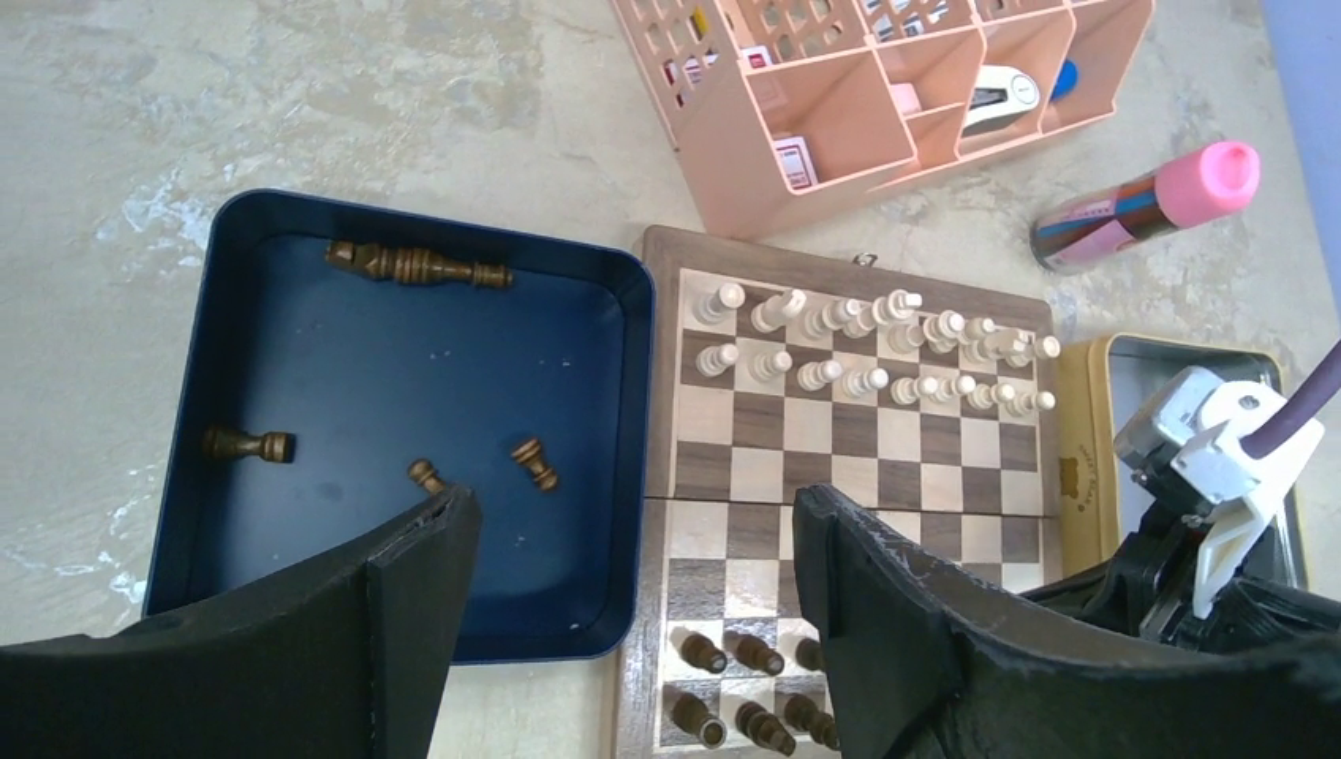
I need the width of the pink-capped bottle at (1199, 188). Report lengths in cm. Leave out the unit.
3.7
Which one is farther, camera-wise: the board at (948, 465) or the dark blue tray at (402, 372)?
board
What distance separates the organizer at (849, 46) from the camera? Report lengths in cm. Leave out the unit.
35.7
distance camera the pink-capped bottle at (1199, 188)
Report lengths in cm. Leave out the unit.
38.4
